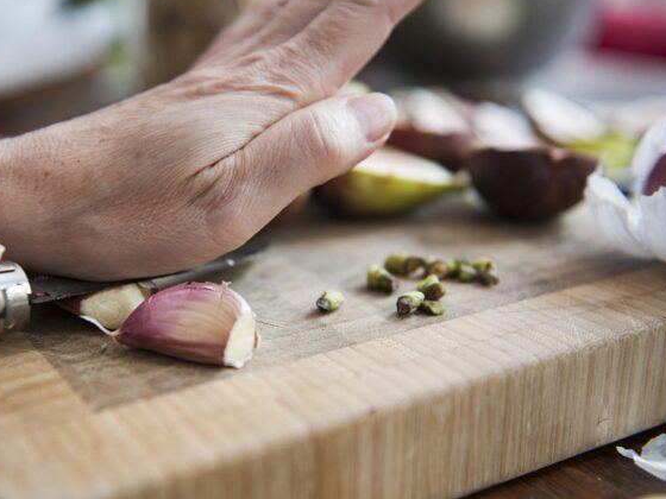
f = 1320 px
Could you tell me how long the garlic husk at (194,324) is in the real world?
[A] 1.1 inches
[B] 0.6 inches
A

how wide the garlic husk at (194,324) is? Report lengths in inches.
0.7 inches

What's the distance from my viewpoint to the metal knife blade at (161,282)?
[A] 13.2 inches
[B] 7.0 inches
A

